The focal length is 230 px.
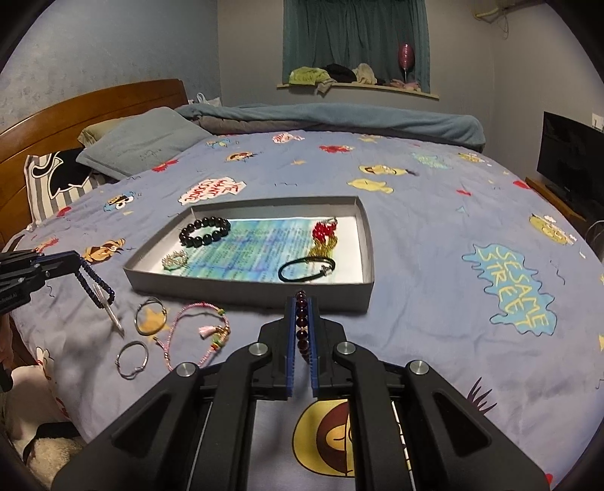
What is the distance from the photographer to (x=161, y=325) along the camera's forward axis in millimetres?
209

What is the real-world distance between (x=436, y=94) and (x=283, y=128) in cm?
172.8

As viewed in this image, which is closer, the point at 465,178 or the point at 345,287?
the point at 345,287

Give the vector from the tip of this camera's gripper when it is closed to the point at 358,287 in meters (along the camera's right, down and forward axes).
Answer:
(0.048, -0.004, 0.056)

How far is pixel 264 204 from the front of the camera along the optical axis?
367 mm

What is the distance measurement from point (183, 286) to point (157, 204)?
367 mm

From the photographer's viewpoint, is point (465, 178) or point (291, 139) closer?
point (465, 178)

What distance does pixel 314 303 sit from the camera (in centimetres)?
11.5

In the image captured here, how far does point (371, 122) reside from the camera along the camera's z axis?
1023 millimetres

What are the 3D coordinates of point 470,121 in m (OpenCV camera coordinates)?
(0.893, -0.657, 0.830)

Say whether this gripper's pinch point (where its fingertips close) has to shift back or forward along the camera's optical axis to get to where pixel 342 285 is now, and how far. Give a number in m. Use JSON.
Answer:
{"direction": "forward", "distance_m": 0.057}

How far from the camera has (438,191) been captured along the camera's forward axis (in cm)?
43.3

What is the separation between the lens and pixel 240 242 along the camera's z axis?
1.065 feet

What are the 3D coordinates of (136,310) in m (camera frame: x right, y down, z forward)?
(-0.197, 0.076, 0.224)

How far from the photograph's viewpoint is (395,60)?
1897mm

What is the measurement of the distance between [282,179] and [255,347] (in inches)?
19.45

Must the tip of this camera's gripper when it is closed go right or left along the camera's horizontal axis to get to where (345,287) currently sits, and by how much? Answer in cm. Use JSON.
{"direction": "right", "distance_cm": 3.7}

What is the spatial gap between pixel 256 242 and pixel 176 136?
104.3 centimetres

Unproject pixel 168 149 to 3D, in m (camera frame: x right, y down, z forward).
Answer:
(-0.593, -0.445, 0.868)

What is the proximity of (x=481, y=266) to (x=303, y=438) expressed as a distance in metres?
0.282

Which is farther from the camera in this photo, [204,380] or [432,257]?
[432,257]

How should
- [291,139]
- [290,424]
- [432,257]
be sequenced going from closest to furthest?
1. [290,424]
2. [432,257]
3. [291,139]

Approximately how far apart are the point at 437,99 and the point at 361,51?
109.6 cm

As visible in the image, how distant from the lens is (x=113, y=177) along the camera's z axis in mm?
680

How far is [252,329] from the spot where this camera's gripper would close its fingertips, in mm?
89

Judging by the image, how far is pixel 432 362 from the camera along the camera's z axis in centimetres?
14.7

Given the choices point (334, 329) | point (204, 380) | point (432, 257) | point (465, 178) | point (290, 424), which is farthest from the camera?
point (465, 178)
